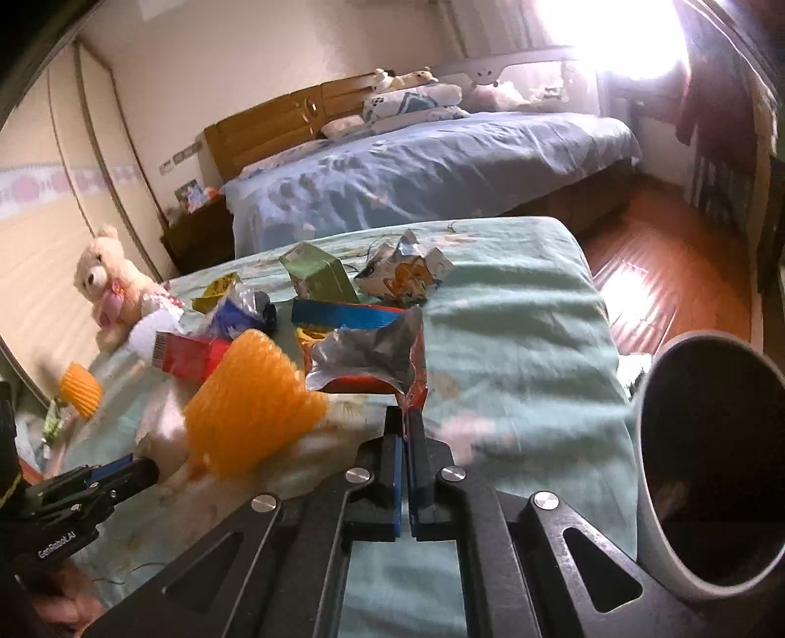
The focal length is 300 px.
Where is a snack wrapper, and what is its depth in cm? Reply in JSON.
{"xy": [405, 275], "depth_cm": 22.2}
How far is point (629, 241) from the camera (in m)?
1.042
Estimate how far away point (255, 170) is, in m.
1.634
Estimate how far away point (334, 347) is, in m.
0.112
